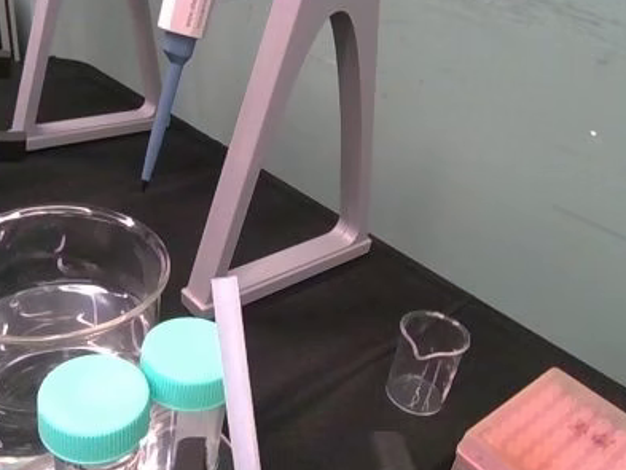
Query: Distance of the spot at pixel [156, 395] from the lens, in mm?
Result: 199
Query: quick q: the spot at pixel [37, 262] farther from cam than the spot at pixel [486, 168]?
Result: no
Query: In terms of distance from the camera, does the spot at pixel [0, 0] exceed the spot at pixel [373, 297]?
Result: yes
Query: Of the spot at pixel [59, 349] and the spot at pixel [403, 104], which one is farther from the camera?
Result: spot at pixel [403, 104]
Query: Please give distance of the spot at pixel [37, 262] from the spot at pixel [403, 104]. Measure in mm.
Result: 587
